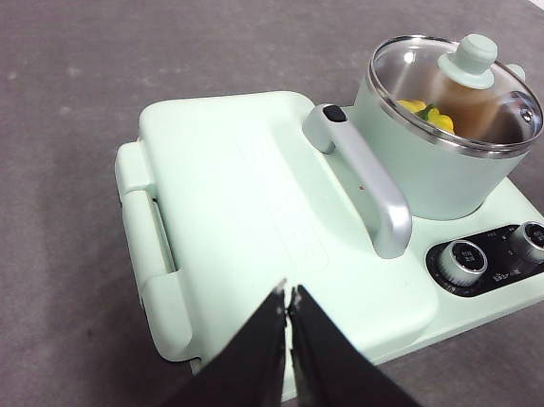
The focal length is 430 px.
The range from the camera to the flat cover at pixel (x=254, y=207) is 319 mm.
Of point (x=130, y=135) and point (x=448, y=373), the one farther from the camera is point (x=130, y=135).
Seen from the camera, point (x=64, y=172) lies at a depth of 423 mm.
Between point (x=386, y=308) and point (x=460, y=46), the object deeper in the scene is point (x=460, y=46).
